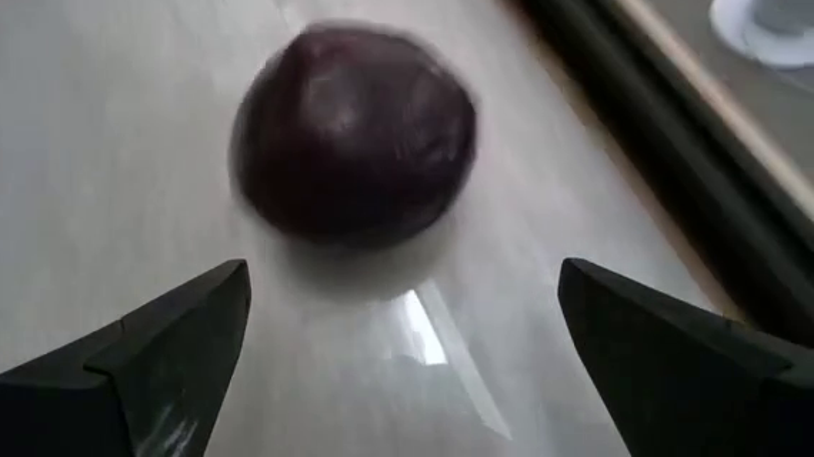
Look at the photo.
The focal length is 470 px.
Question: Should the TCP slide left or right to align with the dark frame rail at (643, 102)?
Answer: I'm going with right.

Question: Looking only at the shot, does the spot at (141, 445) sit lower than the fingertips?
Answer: Yes.

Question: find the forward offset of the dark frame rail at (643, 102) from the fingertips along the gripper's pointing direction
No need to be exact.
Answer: Estimated 9 cm.

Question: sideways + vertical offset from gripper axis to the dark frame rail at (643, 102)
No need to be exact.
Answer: Shift 10 cm to the right and 3 cm up.

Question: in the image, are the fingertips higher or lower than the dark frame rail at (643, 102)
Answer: In the image, the fingertips appear lower than the dark frame rail at (643, 102).

